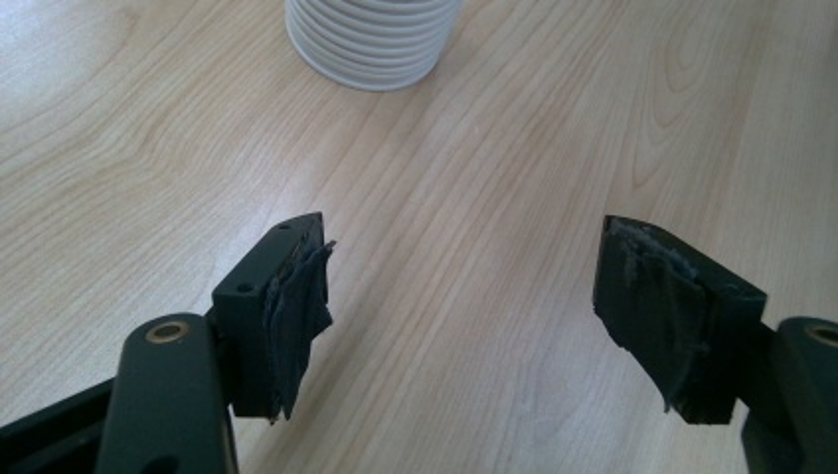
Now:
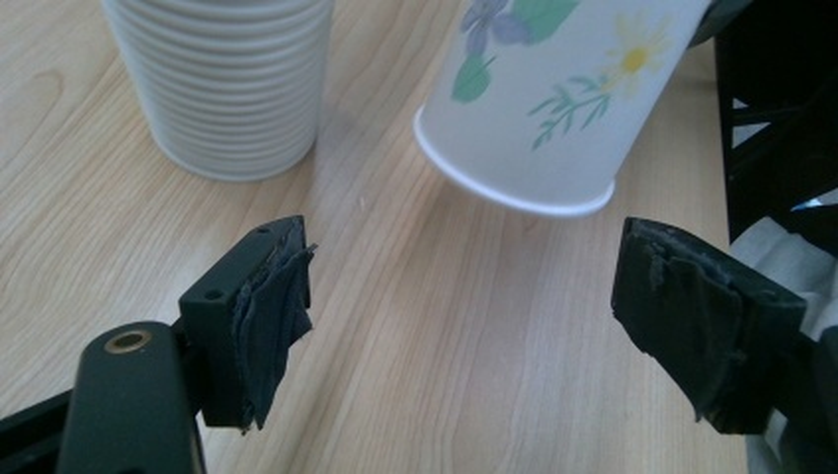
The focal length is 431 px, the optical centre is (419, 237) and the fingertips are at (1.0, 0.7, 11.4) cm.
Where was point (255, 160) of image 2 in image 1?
[384, 68]
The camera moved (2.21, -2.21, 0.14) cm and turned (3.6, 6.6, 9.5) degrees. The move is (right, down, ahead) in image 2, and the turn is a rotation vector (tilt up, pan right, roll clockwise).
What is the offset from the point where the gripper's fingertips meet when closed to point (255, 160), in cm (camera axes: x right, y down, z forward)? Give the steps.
Same point in image 1: (384, 68)
Lens distortion: small
Corrected for the turn = (384, 68) rotated by (-3.6, -6.6, -9.5) degrees = (310, 108)
Shift in x = 310 - 255 = 55 px
Pixels from centre = 310 - 419 = -109 px
Depth = (focal length * move right - pixels from centre * move ahead) / shift = (431 * 2.21 - (-109) * 0.14) / 55 = (952.51 - (-15.26)) / 55 = 967.77 / 55 = 17.6 cm
Right of the camera = (x - centre x) * depth / focal length = (255 - 419) * 17.6 / 431 = -6.7 cm
Down from the camera = (y - centre y) * depth / focal length = (160 - 237) * 17.6 / 431 = -3.1 cm
From the fingertips = (right, down, depth) - fingertips = (-6.7, -3.1, 17.6) - (1.0, 0.7, 11.4) = (-7.7, -3.8, 6.2) cm
Between the fingers? no
